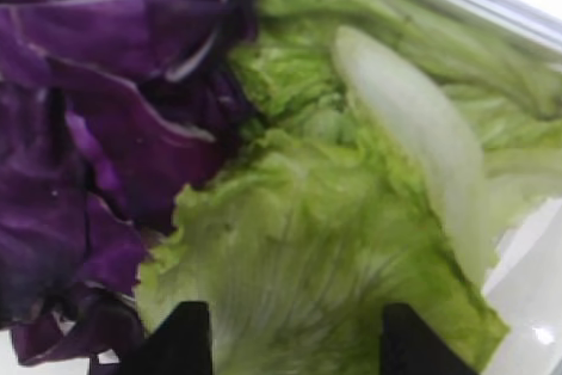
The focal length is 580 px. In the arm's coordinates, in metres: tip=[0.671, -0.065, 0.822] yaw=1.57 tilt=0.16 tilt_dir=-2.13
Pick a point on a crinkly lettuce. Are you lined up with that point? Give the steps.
Crinkly lettuce: pixel (319, 241)
Spot straight below the gripper: (302, 321)
Gap right in the picture ≈ 0.004 m
Gap up in the picture ≈ 0.020 m
Picture right, in the arm's axes = (cos(yaw), sin(yaw)) = (cos(1.57), sin(1.57)) = (0.001, 1.000)
Picture up, in the arm's axes = (-sin(yaw), cos(yaw)) = (-1.000, 0.001)
Move = gap right × picture right + gap up × picture up = 0.004 × (0.001, 1.000) + 0.020 × (-1.000, 0.001) = (-0.020, 0.004) m
New position = tip + move = (0.671, -0.065) + (-0.020, 0.004) = (0.651, -0.061) m
Distance to move = √((-0.020)² + 0.004²) = 0.02040 m
Lined up (within 0.02 m)? 0.02040 ≥ 0.02, so no
